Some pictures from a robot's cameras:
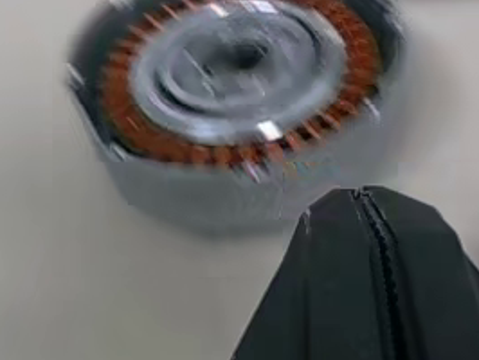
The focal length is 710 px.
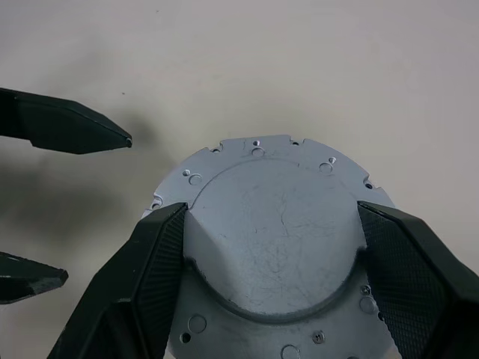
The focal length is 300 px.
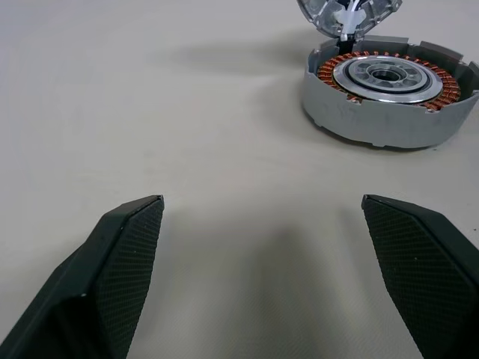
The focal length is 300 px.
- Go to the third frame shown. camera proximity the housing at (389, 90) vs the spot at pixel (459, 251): the spot at pixel (459, 251)
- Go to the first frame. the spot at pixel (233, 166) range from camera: 16.8 centimetres
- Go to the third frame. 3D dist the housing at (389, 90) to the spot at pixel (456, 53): 5.6 centimetres
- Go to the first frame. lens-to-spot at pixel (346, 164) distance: 17.5 centimetres
